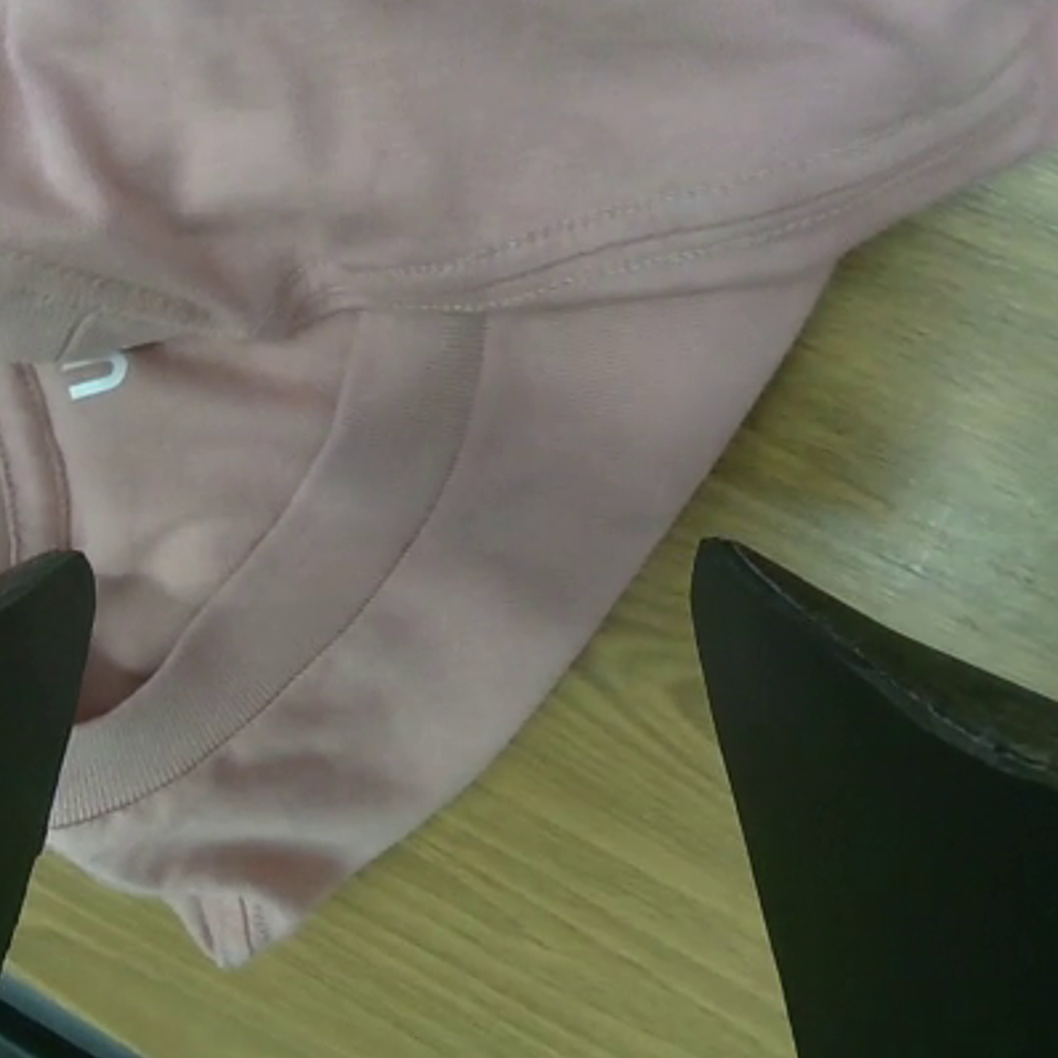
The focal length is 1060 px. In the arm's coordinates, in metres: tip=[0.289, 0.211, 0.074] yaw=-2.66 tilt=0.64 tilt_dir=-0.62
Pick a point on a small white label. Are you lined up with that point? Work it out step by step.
Small white label: at (99, 384)
Where the gripper would land if lowered straight down: (457, 489)
Gap right in the image ≈ -0.058 m
Gap up in the image ≈ 0.018 m
Image right, in the arm's axes = (cos(yaw), sin(yaw)) = (cos(-2.66), sin(-2.66)) = (-0.886, -0.463)
Image up, in the arm's axes = (-sin(yaw), cos(yaw)) = (0.463, -0.886)
Move = gap right × image right + gap up × image up = -0.058 × (-0.886, -0.463) + 0.018 × (0.463, -0.886) = (0.060, 0.011) m
New position = tip + move = (0.289, 0.211) + (0.060, 0.011) = (0.349, 0.222) m
Length of the move = √(0.060² + 0.011²) = 0.061 m
Lined up (within 0.02 m)? 0.061 ≥ 0.02, so no
